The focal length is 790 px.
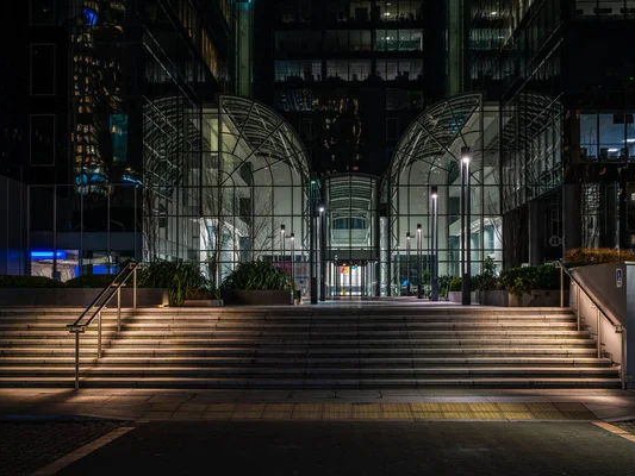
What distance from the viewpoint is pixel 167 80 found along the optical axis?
40.5 meters

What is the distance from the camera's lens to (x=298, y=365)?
15.5m

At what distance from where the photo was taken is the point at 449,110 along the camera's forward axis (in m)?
45.3

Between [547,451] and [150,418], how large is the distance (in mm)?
5673

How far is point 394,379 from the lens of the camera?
14790 millimetres

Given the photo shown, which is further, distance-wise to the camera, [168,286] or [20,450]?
[168,286]

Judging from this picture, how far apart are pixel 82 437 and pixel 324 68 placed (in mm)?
68545

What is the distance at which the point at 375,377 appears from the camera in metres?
14.9

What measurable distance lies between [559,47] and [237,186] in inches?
750

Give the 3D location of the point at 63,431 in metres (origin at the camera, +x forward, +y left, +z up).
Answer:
(10.61, 3.41, -2.60)

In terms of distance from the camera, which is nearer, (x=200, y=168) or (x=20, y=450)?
(x=20, y=450)

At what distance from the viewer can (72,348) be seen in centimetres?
1651

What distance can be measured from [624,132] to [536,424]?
2495 cm

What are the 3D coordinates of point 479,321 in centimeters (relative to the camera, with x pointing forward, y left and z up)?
(1742, -358, -185)

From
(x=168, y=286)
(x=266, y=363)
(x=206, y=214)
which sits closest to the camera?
(x=266, y=363)

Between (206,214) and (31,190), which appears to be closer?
(31,190)

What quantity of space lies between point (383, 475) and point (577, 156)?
92.2ft

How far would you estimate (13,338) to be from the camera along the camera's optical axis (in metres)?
17.1

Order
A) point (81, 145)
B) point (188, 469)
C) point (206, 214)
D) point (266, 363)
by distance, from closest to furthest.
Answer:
point (188, 469), point (266, 363), point (81, 145), point (206, 214)

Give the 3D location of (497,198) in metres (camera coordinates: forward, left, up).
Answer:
(44.95, -10.24, 2.27)

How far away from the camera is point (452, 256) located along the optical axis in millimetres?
47631

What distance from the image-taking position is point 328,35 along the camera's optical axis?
76.0 metres

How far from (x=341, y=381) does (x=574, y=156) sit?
22529mm
